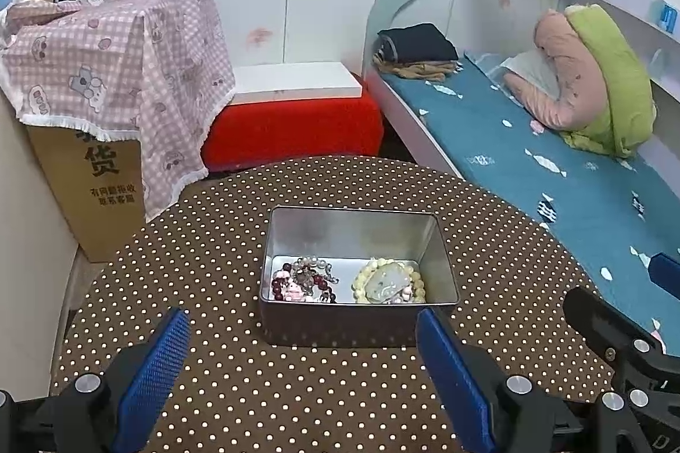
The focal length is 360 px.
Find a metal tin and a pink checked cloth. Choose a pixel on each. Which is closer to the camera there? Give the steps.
Metal tin: at (348, 239), depth: about 33.0 cm
Pink checked cloth: at (131, 58), depth: about 70.4 cm
Comparison: 33.0 < 70.4
Closer: metal tin
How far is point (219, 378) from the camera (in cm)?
26.2
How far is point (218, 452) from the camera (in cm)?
21.8
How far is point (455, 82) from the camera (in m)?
1.421
